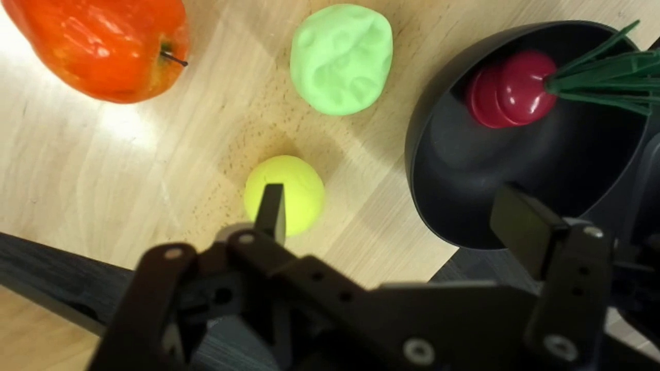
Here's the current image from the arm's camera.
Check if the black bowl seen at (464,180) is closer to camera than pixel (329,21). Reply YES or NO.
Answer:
NO
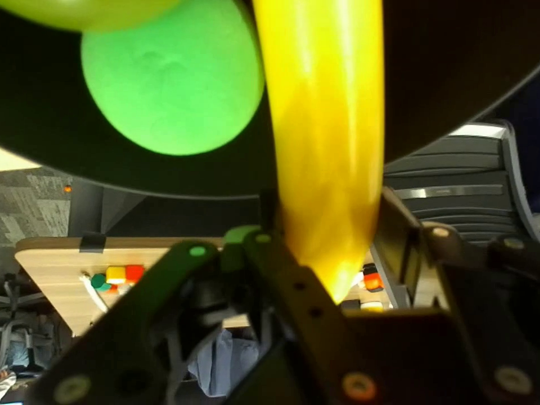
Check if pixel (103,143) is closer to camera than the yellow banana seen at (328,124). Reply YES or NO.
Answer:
NO
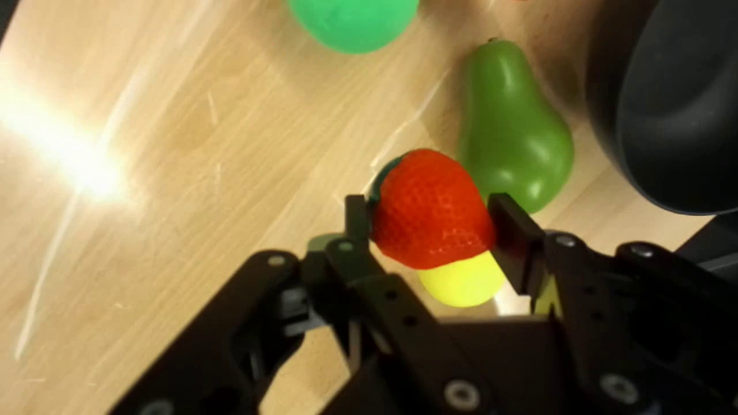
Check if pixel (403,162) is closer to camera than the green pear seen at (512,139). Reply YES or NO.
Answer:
YES
